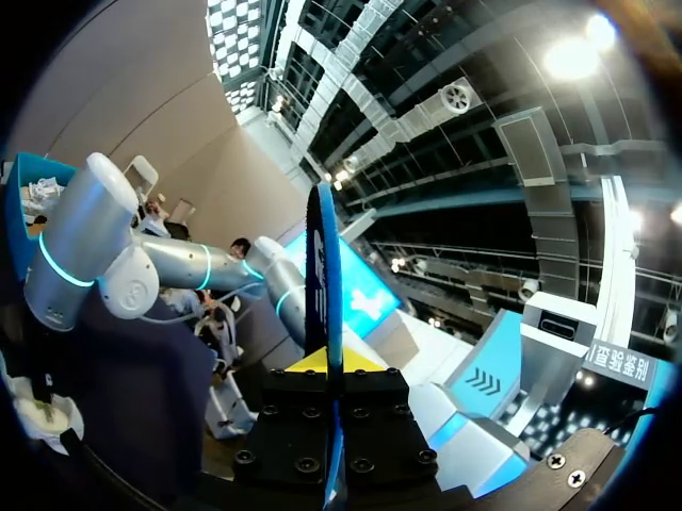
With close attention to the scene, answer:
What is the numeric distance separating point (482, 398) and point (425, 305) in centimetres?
664.1

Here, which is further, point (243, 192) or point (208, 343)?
point (243, 192)

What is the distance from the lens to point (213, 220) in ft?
6.59

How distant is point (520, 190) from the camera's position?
3.58 meters

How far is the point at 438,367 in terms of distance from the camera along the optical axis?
8.114 feet

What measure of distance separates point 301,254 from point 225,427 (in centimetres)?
152.8

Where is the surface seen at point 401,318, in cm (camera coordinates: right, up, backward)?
(70.8, -66.0, -245.4)

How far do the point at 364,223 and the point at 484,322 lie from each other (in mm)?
5237

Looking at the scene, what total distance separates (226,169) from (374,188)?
5.93 metres

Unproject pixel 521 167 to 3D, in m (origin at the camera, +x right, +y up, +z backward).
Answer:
(3.743, 1.919, -3.194)

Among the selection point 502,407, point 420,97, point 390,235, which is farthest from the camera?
point 390,235

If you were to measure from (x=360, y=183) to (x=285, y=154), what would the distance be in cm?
298.1

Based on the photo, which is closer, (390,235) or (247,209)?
(247,209)

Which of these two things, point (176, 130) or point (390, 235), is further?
point (390, 235)

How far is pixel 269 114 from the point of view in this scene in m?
6.89

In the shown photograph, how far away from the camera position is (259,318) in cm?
201.9

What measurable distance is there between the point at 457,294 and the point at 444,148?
4.94 metres

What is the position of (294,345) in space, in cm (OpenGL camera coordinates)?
(-42.6, -81.0, -203.3)

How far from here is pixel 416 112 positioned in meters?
3.57

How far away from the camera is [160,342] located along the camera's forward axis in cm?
57.5

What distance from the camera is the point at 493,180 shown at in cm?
407.5

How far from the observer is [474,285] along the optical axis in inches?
245.43

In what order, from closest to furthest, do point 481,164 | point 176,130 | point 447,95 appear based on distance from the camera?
point 176,130 → point 447,95 → point 481,164
